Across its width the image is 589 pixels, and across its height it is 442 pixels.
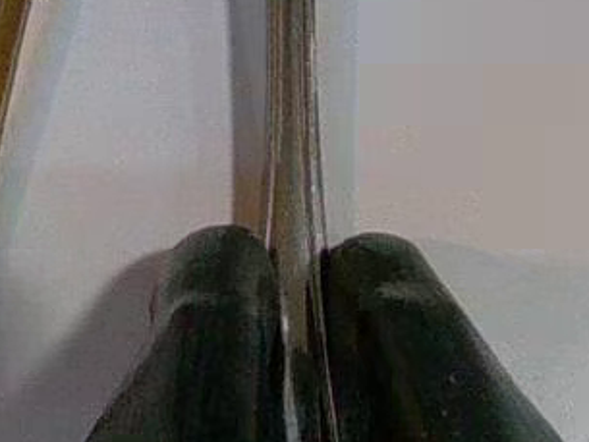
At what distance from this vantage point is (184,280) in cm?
8.7

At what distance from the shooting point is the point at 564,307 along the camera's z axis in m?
0.105

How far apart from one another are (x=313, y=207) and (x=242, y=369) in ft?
0.142

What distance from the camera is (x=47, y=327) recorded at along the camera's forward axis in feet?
0.341

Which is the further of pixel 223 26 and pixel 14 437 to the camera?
pixel 223 26

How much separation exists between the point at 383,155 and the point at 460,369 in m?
0.046

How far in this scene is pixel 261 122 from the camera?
114 mm

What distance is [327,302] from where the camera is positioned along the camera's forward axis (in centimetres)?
9.7

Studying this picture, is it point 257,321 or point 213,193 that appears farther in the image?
point 213,193

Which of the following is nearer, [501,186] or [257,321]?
[257,321]

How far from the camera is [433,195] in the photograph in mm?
108

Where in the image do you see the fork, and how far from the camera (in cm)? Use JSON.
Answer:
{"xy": [288, 45], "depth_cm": 11.3}

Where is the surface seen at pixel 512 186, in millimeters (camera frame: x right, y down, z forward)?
(30, -5, 109)

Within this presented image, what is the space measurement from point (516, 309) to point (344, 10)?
5.1 cm

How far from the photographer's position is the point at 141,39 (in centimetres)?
11.9

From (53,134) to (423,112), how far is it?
0.179 ft

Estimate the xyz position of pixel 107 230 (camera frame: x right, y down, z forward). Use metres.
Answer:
(-0.027, 0.001, 0.108)

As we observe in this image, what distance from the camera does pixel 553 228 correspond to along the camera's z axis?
108mm
